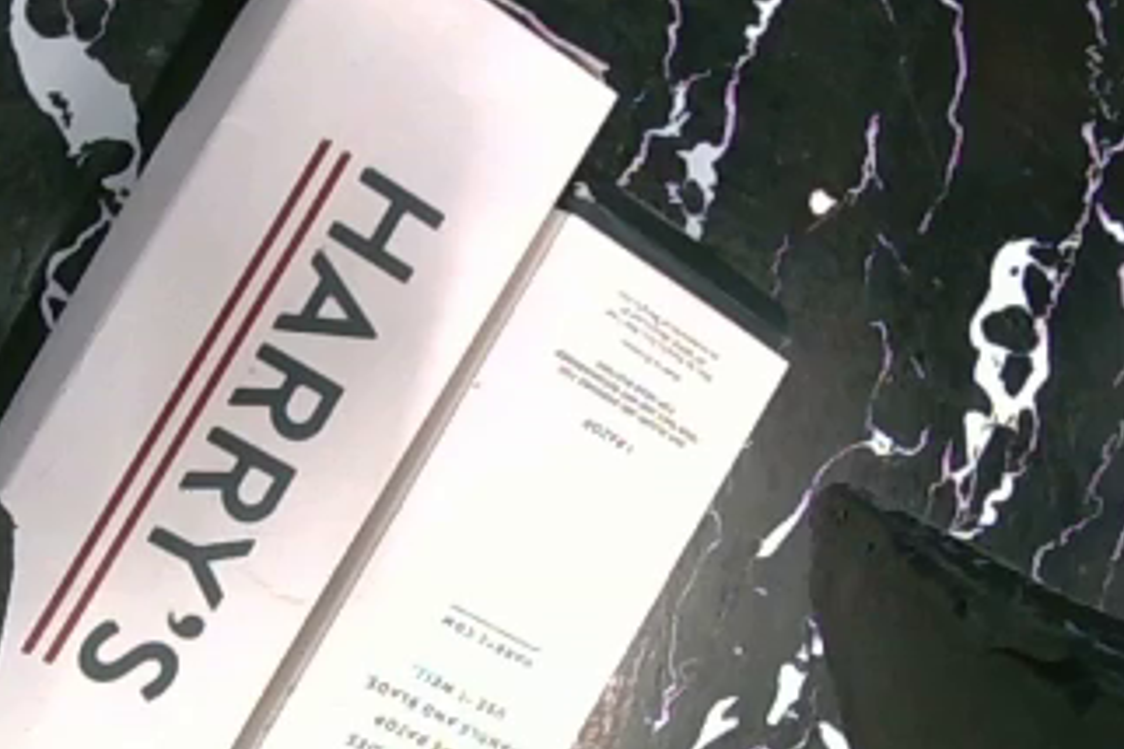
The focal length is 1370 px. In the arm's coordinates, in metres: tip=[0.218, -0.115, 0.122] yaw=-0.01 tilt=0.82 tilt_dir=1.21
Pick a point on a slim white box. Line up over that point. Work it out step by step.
Slim white box: at (316, 243)
Spot straight below the gripper: (257, 411)
Gap right in the picture ≈ 0.010 m
Gap up in the picture ≈ 0.027 m
Picture right, in the arm's axes = (cos(yaw), sin(yaw)) = (cos(-0.01), sin(-0.01)) = (1.000, -0.010)
Picture up, in the arm's axes = (-sin(yaw), cos(yaw)) = (0.010, 1.000)
Move = gap right × picture right + gap up × picture up = 0.010 × (1.000, -0.010) + 0.027 × (0.010, 1.000) = (0.010, 0.027) m
Target = tip + move = (0.218, -0.115) + (0.010, 0.027) = (0.228, -0.088) m
Length of the move = √(0.010² + 0.027²) = 0.029 m
Lined up already (within 0.02 m)? 0.029 ≥ 0.02, so no
